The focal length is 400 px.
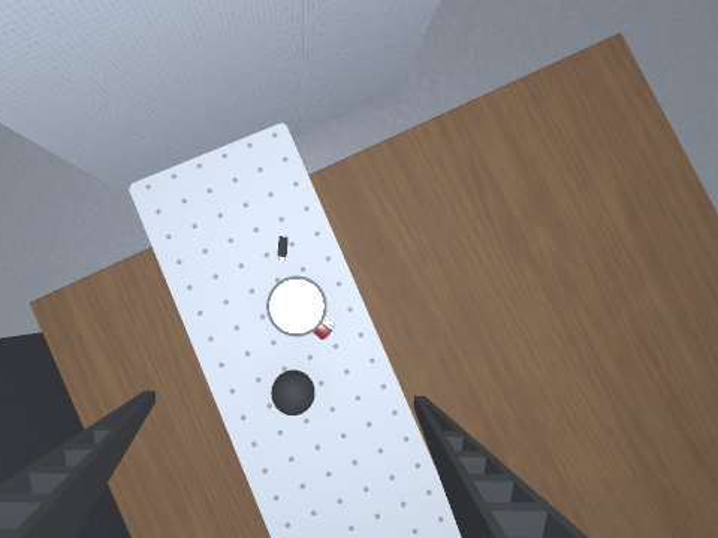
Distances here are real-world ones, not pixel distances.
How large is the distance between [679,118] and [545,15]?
1.950ft

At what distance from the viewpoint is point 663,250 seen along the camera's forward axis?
2.041 ft

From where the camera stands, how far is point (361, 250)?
560 millimetres

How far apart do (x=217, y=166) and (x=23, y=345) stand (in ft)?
1.776

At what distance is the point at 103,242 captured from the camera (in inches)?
48.21

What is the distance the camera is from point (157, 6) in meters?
0.583

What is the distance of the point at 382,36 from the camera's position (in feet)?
3.311

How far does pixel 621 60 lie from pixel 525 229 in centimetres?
29.3

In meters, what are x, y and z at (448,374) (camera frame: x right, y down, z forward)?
(0.118, 0.146, 0.566)

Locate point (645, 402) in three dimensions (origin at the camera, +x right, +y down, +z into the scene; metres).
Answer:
(0.391, 0.187, 0.603)

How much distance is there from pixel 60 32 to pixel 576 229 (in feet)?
2.632

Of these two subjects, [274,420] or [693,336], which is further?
[693,336]

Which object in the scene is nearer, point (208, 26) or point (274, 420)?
point (274, 420)

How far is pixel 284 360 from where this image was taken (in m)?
0.534

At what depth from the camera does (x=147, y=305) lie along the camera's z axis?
0.513 m

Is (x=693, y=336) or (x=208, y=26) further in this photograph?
(x=208, y=26)

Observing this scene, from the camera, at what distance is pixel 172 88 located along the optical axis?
780 mm
